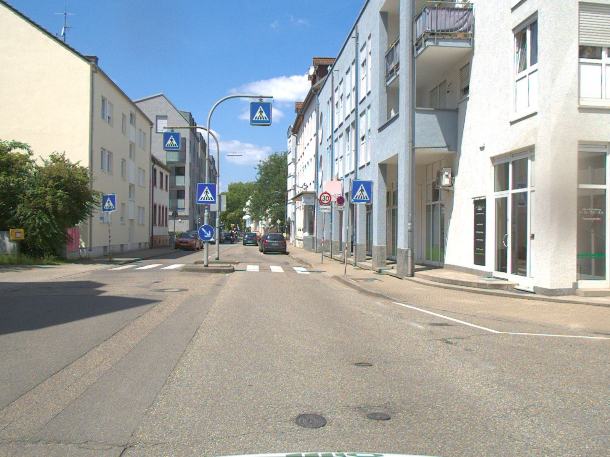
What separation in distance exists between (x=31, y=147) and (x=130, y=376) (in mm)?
28086

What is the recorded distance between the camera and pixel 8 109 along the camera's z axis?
1233 inches

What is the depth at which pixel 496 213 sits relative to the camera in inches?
804

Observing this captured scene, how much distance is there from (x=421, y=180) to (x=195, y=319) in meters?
14.9

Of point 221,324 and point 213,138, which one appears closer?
point 221,324

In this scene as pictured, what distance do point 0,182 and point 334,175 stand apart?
17360 mm

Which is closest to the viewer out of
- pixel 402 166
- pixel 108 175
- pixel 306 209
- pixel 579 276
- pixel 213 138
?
pixel 579 276

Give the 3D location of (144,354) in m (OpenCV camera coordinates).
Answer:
(-2.04, 1.53, 7.81)

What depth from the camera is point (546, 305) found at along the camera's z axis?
1326 cm

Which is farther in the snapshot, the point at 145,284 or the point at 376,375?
the point at 145,284

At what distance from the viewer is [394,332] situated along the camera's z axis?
32.4 ft

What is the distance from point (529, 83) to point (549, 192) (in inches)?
116

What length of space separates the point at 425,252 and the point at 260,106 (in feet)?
27.3

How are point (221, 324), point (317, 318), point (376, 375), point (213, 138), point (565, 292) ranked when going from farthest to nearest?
point (213, 138), point (565, 292), point (317, 318), point (221, 324), point (376, 375)

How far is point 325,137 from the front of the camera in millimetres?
39748

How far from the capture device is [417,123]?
19.6m

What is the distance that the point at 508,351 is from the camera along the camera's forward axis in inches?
325

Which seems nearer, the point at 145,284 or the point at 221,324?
the point at 221,324

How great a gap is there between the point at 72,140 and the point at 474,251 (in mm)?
22050

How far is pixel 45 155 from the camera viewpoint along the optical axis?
31459 mm

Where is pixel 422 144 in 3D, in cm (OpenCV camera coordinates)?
(374, -254, 1962)

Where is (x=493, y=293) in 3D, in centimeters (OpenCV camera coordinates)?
(449, 148, 1472)

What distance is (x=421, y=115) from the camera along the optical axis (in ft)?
64.3
